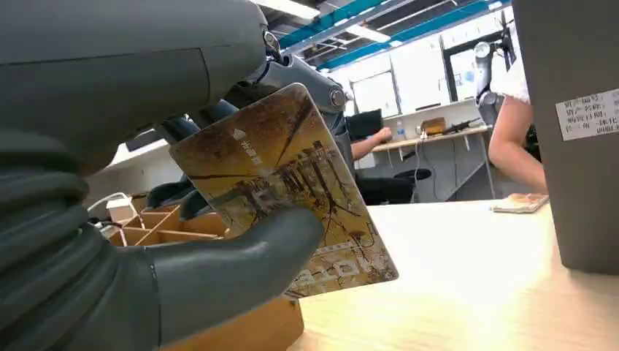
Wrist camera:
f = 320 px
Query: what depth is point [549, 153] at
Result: 0.247 m, roughly.
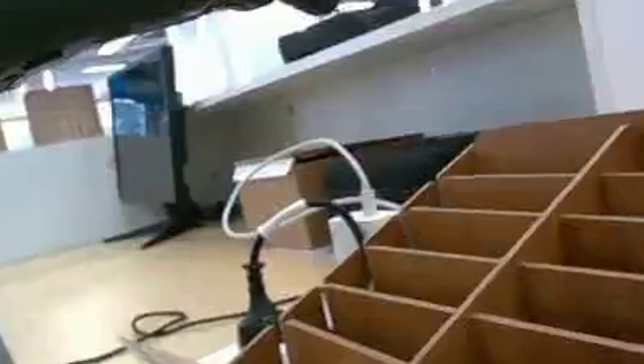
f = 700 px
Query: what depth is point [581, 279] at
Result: 0.193 m, roughly.
